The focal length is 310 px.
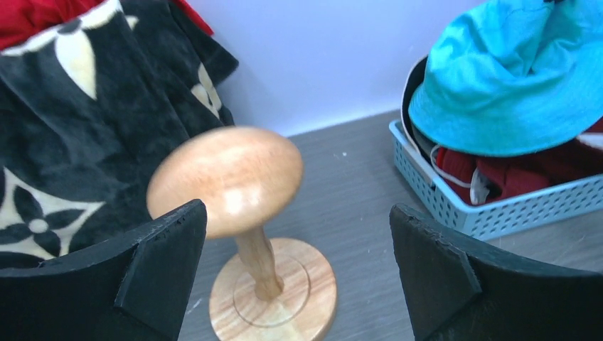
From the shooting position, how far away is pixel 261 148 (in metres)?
0.228

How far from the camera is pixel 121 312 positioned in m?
0.079

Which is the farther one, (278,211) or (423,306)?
(278,211)

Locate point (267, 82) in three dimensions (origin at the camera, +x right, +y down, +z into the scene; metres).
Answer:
(-0.066, -0.178, 0.606)

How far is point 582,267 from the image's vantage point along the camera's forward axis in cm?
35.8

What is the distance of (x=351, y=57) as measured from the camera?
2.034 feet

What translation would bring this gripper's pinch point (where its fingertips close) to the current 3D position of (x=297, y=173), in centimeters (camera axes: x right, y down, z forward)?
(0.0, -1.7, 7.5)

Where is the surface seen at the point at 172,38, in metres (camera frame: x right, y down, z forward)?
(-0.174, -0.181, 0.411)

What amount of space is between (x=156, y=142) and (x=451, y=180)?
0.395 m

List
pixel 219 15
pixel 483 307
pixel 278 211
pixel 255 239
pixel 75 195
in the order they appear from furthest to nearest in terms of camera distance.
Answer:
pixel 219 15 → pixel 75 195 → pixel 255 239 → pixel 278 211 → pixel 483 307

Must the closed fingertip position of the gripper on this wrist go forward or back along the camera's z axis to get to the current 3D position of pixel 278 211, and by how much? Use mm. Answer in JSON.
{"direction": "forward", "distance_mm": 58}

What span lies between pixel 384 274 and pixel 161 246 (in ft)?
1.106

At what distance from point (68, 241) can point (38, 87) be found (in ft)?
0.707

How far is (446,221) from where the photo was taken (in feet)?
1.329

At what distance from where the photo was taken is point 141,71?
1.239 ft

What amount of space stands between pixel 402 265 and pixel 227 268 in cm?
31.3

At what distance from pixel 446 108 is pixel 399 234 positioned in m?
0.308

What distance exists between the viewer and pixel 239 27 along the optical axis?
21.09 inches

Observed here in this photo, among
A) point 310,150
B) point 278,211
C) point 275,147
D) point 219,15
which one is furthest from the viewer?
point 310,150

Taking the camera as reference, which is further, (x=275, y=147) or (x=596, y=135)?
(x=596, y=135)

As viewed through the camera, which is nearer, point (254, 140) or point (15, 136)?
point (254, 140)

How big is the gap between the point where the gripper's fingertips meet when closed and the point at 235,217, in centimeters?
6.3

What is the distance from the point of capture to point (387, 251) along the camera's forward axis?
410 millimetres

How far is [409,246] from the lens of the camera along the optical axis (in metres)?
0.122

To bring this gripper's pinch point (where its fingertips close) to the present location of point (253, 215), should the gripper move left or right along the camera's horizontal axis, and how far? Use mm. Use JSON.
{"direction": "left", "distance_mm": 29}

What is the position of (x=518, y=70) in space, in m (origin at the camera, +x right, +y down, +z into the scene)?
(0.259, -0.121, 0.362)

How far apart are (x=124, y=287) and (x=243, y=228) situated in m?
0.119
